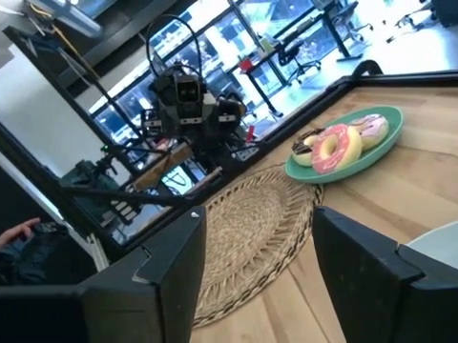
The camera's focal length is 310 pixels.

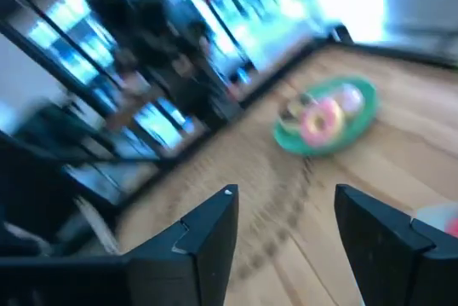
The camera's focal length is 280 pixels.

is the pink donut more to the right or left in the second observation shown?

right

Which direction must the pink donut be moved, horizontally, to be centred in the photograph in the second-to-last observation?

left

